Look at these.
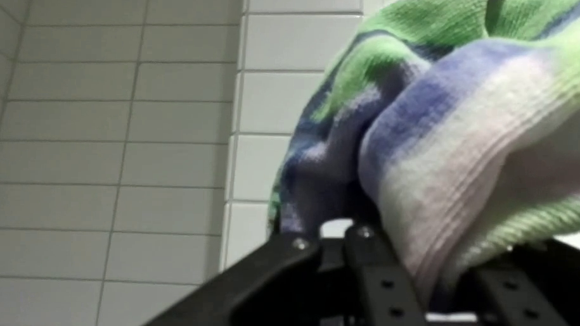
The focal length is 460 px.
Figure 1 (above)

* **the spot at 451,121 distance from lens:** 0.103 metres
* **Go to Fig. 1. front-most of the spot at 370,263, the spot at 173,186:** the spot at 370,263
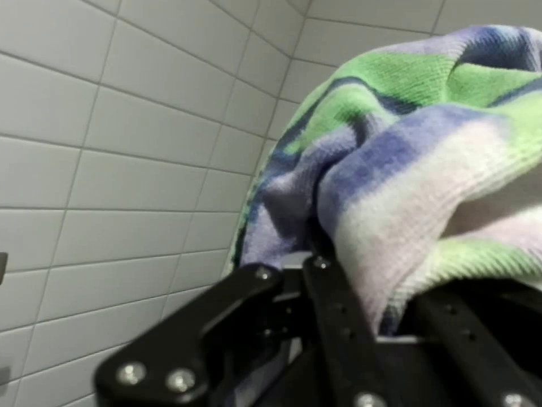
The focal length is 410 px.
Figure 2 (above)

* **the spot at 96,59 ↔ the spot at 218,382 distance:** 0.433 metres
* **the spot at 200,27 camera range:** 0.550 metres
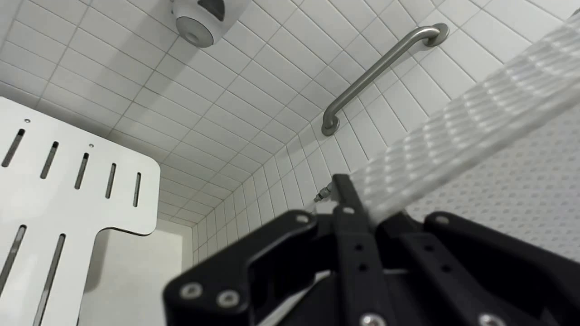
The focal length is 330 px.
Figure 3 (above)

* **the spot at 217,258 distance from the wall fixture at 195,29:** 0.978 metres
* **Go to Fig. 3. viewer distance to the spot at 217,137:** 1.450 metres
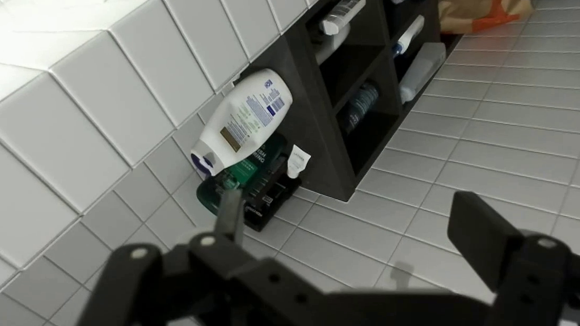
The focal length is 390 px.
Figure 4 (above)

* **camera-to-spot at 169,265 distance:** 0.110 metres
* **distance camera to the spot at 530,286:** 0.091 metres
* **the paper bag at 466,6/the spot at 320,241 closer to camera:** the spot at 320,241
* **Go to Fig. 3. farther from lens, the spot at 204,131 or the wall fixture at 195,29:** the spot at 204,131
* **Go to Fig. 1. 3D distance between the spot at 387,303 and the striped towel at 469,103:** 0.047 metres
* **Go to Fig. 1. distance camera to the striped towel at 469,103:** 0.102 metres
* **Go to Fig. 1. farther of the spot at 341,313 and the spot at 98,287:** the spot at 98,287
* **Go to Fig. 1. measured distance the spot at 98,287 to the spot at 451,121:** 0.715 metres
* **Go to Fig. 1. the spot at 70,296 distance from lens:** 0.709 metres
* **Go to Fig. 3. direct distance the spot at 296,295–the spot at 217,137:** 1.381 metres
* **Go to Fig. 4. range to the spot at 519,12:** 1.038 metres
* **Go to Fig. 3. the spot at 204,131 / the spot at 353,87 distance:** 0.643 metres
